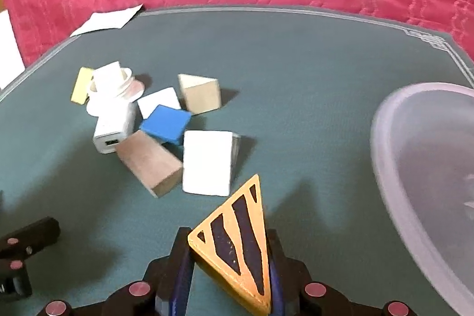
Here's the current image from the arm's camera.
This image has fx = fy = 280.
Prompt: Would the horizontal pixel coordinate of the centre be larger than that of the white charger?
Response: yes

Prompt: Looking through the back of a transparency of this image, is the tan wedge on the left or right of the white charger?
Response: left

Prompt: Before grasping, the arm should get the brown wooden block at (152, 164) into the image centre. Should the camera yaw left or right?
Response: left

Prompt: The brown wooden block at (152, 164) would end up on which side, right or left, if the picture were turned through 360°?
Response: left

